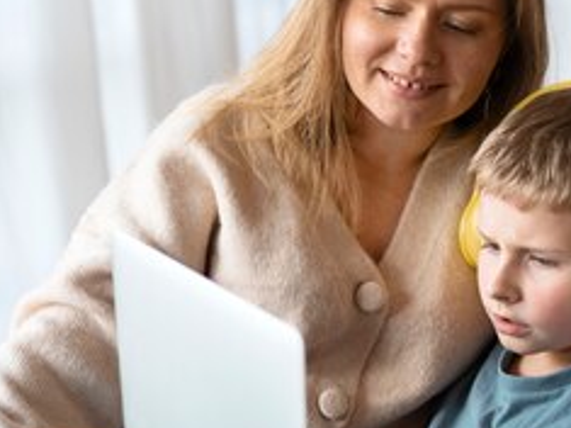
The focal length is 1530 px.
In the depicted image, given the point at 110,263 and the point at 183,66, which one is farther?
the point at 183,66

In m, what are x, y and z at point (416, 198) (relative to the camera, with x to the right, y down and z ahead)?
(0.13, -0.02, 1.53)

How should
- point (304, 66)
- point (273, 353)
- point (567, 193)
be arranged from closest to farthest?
point (273, 353)
point (567, 193)
point (304, 66)

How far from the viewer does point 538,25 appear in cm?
150

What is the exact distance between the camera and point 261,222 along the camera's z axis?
1.51m

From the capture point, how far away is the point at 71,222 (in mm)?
2755

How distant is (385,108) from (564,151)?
231 mm

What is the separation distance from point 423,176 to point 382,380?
212 millimetres

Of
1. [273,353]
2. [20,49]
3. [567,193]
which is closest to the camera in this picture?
[273,353]

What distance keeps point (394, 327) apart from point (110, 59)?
4.55ft

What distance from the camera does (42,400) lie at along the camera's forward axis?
4.70 ft

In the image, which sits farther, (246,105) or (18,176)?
(18,176)

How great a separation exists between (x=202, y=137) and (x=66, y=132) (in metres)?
1.21

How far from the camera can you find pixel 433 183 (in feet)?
5.05

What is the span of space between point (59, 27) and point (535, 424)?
1.53 meters

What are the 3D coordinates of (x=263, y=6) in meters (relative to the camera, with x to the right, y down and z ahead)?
(-0.04, -0.38, 2.87)

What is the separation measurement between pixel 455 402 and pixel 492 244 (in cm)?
20

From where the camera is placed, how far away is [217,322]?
1045mm

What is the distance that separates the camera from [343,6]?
59.1 inches

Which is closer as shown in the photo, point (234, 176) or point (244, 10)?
point (234, 176)

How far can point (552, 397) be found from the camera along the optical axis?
1348 millimetres

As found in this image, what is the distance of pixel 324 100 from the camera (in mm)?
1513

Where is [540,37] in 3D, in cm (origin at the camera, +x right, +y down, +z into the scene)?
(25, -18, 151)
